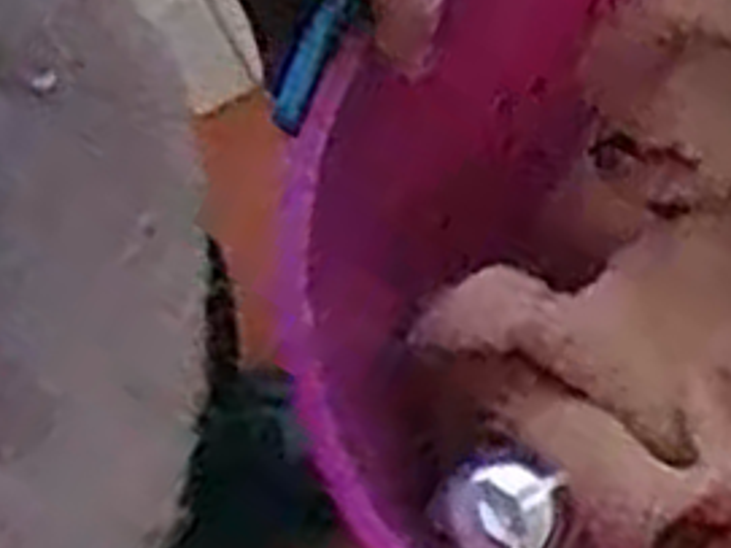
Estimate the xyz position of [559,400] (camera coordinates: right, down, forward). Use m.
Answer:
(0.061, 0.040, 0.643)

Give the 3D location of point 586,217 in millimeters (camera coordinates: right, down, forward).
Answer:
(74, -19, 680)

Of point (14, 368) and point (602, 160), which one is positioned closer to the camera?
point (14, 368)

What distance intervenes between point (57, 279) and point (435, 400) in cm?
37.8

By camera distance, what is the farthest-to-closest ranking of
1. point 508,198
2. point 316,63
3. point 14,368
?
point 508,198 > point 316,63 > point 14,368

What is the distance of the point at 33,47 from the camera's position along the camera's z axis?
34.5 centimetres

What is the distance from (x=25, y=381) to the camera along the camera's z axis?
0.326 meters

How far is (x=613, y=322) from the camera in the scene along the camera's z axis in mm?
643

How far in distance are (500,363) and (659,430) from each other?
5.5 cm

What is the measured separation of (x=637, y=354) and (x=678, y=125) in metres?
0.075

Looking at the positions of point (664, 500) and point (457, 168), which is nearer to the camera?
point (664, 500)

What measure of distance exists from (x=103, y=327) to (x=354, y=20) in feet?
0.756

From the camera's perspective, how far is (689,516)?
0.636 m

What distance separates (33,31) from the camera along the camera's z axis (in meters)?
0.345

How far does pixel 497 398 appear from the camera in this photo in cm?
65.0

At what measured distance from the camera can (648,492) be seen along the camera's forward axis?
0.628 metres

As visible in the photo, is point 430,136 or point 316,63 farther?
point 430,136

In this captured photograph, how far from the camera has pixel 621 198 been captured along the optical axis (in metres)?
0.673

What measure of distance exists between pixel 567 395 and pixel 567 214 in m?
0.071

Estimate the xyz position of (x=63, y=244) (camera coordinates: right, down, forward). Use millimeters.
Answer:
(-50, -5, 343)

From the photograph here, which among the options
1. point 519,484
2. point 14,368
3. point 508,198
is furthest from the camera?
point 508,198

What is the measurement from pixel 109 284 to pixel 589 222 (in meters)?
0.347

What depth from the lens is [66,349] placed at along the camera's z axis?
337 mm
